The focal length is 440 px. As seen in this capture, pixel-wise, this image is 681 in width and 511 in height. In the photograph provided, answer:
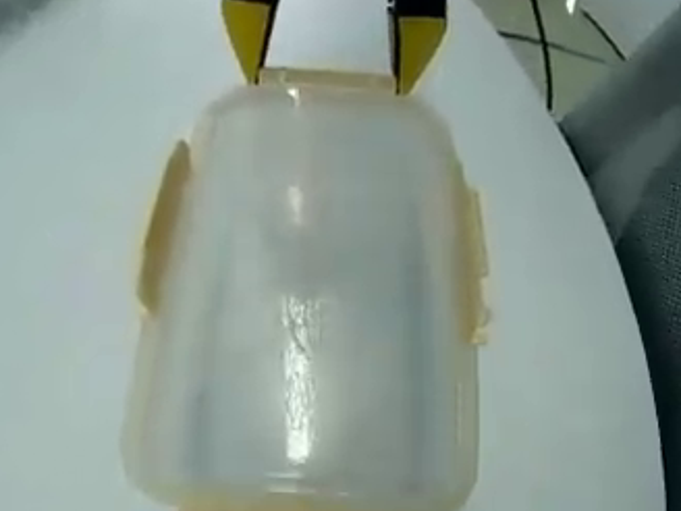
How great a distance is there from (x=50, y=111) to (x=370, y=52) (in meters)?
0.27

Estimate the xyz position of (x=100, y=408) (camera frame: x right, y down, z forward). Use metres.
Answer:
(-0.118, 0.072, 0.183)

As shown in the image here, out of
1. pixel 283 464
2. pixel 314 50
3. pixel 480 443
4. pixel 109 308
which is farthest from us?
pixel 314 50

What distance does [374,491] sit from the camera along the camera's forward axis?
15.3cm

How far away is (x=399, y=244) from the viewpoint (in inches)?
8.17

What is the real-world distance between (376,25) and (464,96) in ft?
0.37

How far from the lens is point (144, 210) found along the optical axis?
0.24 m

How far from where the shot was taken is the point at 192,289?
0.610 ft

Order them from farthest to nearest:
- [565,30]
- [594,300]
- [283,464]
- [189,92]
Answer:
[565,30]
[189,92]
[594,300]
[283,464]

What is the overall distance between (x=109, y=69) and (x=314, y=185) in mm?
251

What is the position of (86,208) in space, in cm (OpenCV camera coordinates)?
(-15.8, -3.5, 24.4)

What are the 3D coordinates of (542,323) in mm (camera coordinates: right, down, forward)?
(113, 33, 225)

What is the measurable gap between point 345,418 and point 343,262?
0.07m

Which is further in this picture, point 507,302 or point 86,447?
point 507,302

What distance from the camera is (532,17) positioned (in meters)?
2.11

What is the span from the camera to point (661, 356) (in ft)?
0.78

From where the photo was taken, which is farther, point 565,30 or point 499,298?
point 565,30

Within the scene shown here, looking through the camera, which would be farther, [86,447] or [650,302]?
[650,302]

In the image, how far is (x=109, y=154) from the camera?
0.878ft

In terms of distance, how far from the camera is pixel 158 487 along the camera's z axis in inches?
5.93

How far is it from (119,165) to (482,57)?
31.1 centimetres

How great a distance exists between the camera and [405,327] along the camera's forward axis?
188mm

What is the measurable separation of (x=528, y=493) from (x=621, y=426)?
0.07 m
